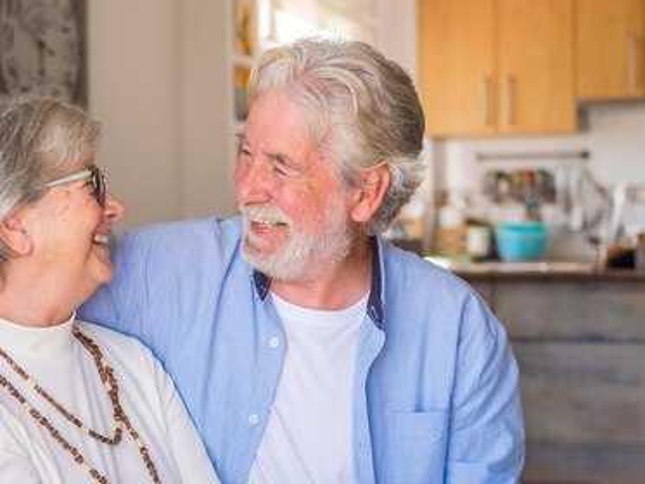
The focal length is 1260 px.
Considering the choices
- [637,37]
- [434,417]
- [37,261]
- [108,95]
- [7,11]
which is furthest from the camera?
[637,37]

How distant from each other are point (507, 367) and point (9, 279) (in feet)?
2.89

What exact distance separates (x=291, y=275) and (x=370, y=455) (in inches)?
12.8

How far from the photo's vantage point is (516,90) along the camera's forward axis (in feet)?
23.4

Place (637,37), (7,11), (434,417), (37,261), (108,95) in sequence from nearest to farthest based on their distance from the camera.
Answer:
(37,261)
(434,417)
(7,11)
(108,95)
(637,37)

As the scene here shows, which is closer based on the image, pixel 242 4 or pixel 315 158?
pixel 315 158

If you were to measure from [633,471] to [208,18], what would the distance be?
265 centimetres

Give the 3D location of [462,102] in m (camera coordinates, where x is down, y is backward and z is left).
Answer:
(-0.79, -7.25, -0.80)

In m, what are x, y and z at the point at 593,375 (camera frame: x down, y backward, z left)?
(0.51, -4.86, -1.03)

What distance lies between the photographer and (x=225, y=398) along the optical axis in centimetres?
209

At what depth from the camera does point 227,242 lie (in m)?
2.24

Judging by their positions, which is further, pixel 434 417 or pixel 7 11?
pixel 7 11

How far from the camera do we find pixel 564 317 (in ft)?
16.0

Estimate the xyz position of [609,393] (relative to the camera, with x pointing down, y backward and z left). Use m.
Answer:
(0.57, -4.85, -1.08)

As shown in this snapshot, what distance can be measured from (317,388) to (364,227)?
309 mm

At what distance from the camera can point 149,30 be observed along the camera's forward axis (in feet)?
17.9

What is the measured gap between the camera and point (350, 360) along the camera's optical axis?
2162mm

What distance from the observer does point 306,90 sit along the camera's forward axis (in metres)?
2.15

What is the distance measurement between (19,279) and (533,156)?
605 centimetres

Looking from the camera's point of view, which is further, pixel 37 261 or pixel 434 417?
pixel 434 417

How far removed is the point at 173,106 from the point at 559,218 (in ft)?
9.10

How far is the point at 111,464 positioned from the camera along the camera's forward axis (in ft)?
5.82

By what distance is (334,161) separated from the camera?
217cm
